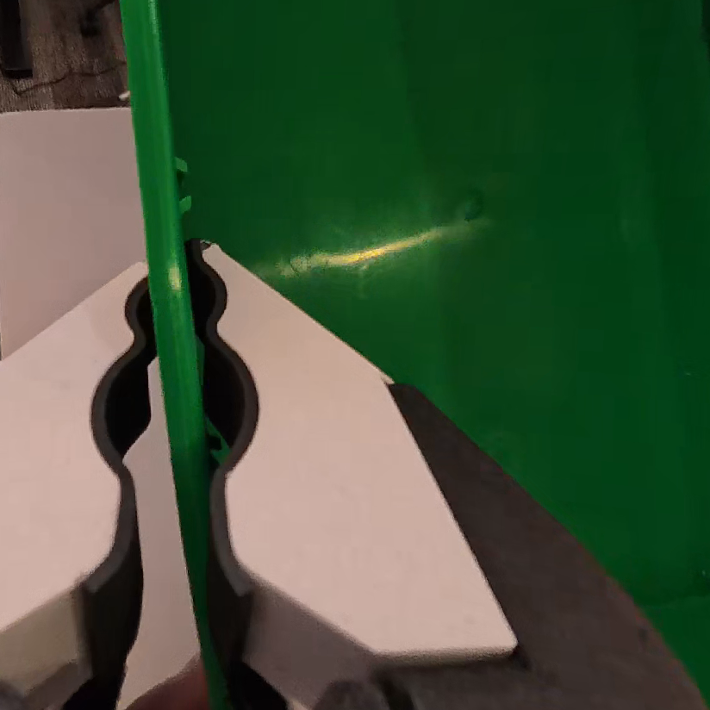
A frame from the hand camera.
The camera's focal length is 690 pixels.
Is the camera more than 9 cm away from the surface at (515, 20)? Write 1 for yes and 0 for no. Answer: 1
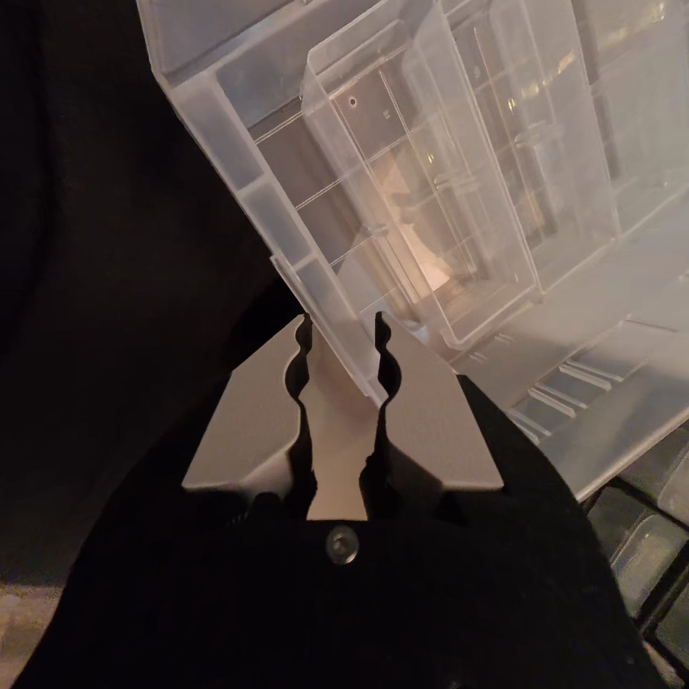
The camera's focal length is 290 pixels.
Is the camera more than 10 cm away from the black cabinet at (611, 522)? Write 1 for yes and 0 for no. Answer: 1
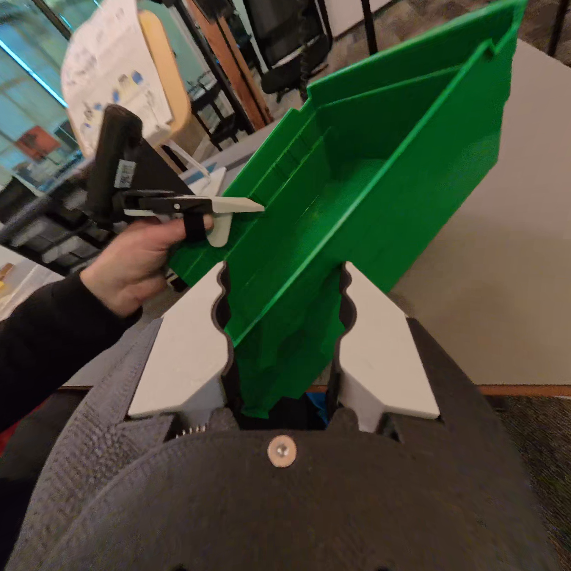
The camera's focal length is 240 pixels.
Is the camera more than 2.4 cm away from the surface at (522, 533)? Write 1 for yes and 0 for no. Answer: 1
